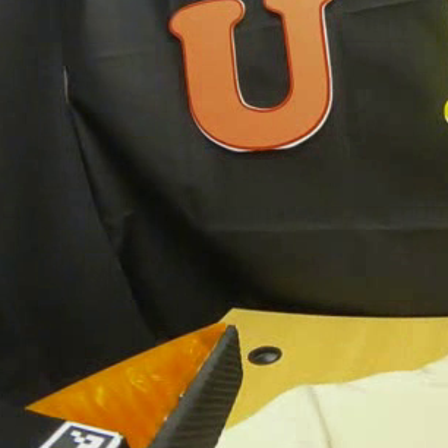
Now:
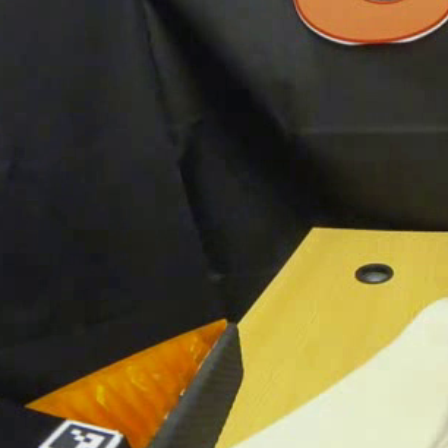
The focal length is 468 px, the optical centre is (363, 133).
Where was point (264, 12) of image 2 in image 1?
[167, 121]
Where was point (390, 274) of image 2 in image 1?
[279, 356]
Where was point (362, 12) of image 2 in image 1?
[248, 120]
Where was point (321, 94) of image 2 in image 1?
[221, 194]
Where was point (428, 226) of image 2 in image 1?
[326, 310]
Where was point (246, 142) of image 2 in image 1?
[171, 233]
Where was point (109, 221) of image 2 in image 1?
[62, 300]
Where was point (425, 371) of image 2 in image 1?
out of view
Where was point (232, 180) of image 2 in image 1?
[164, 265]
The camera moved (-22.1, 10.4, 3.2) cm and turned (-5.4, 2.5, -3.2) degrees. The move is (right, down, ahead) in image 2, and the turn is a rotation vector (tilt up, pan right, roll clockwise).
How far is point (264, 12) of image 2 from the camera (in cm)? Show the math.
In image 1: (167, 121)
Lens distortion: too large to triangulate
Estimated depth ~ 74.1 cm
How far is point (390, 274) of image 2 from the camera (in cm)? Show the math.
In image 1: (279, 356)
Lens distortion: too large to triangulate
Estimated depth ~ 65.0 cm
